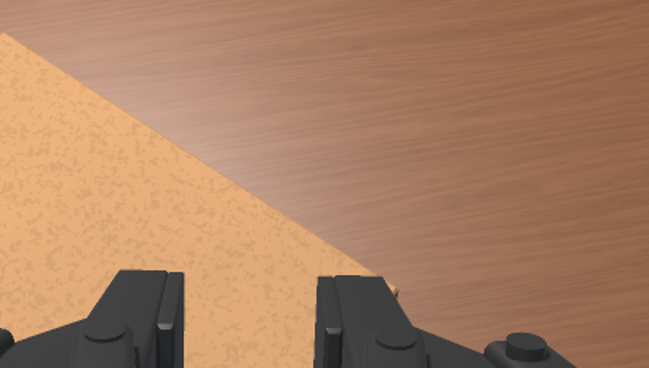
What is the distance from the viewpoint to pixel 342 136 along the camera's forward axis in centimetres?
35.1

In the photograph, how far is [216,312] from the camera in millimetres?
283

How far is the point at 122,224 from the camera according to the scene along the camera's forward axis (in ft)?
0.973

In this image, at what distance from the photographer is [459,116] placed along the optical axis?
357mm

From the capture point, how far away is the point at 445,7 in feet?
1.252

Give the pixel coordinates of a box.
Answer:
(50, 232)
